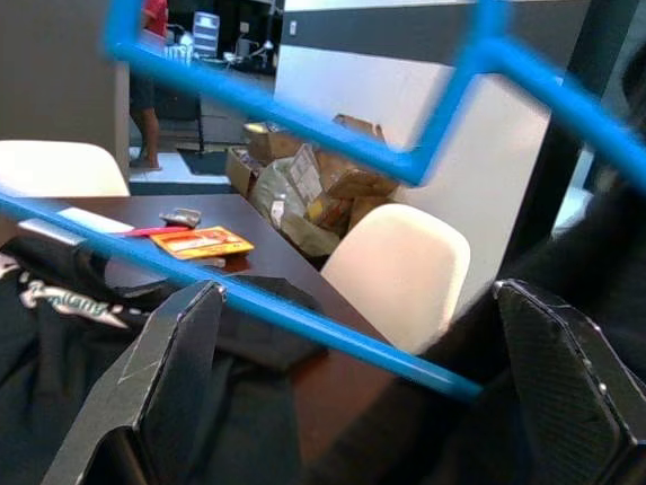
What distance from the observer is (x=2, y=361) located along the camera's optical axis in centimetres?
36.5

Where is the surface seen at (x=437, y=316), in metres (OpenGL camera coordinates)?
(0.167, -0.108, -0.665)

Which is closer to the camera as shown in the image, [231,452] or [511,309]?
[511,309]

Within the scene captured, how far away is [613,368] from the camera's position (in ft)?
0.243

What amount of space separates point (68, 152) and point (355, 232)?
626 mm

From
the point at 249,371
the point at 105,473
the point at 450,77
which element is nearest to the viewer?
the point at 105,473

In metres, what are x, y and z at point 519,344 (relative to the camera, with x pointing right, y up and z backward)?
(0.042, -0.022, -0.098)

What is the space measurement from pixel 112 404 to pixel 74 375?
37.0 centimetres

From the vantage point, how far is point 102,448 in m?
0.063

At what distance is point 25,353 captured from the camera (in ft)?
1.250

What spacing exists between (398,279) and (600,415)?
681 mm

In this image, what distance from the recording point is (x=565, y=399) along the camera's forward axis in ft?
0.260

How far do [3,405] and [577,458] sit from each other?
389 millimetres

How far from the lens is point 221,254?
0.647m

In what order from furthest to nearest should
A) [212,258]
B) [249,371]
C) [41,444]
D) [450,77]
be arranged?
[212,258], [249,371], [41,444], [450,77]

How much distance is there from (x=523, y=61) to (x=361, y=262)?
734 mm

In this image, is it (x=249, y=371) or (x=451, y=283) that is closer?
(x=249, y=371)

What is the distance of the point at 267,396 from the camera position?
1.341 feet

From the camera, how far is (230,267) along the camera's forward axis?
0.649 metres

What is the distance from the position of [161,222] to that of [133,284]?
256 millimetres

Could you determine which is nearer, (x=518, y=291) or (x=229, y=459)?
(x=518, y=291)

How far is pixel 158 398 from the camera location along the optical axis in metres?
0.070

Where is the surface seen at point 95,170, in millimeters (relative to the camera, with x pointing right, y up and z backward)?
(-481, 151, -958)
